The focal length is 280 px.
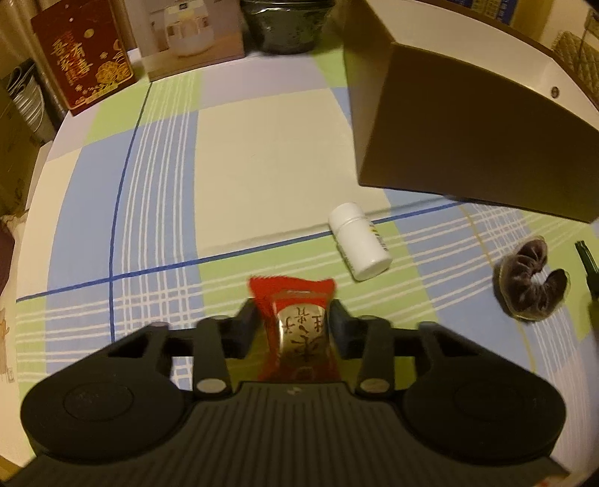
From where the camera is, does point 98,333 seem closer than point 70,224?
Yes

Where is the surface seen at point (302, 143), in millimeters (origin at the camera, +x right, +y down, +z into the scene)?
(2, -87, 232)

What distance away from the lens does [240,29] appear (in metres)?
0.268

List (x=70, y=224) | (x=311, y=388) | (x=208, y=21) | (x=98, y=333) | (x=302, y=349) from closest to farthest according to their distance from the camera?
(x=311, y=388) → (x=302, y=349) → (x=98, y=333) → (x=70, y=224) → (x=208, y=21)

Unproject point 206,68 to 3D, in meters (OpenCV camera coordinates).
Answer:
(-0.120, -0.228, 0.298)

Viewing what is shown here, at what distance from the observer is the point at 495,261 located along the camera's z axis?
0.610 feet

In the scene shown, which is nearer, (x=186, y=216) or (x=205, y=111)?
(x=186, y=216)

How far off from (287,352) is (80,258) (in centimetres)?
18.2

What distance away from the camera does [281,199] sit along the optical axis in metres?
0.205

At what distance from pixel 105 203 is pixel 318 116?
214 mm

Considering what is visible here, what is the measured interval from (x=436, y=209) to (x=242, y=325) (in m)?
0.177

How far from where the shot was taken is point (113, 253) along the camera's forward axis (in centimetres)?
17.9

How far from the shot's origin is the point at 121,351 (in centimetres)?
7.2

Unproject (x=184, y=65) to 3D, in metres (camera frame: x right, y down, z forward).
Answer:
(-0.147, -0.229, 0.286)

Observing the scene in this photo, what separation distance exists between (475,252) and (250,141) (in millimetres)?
210

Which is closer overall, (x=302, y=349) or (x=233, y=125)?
(x=302, y=349)

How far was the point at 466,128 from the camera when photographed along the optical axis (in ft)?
0.473

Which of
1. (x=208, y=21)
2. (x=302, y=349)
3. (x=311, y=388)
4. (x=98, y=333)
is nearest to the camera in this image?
(x=311, y=388)

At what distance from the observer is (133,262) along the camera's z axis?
0.581 ft

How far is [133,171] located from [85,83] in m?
0.187

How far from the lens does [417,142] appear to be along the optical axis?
16.4 centimetres

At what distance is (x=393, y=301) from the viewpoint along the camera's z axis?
0.563 ft

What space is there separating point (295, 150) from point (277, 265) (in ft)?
0.343
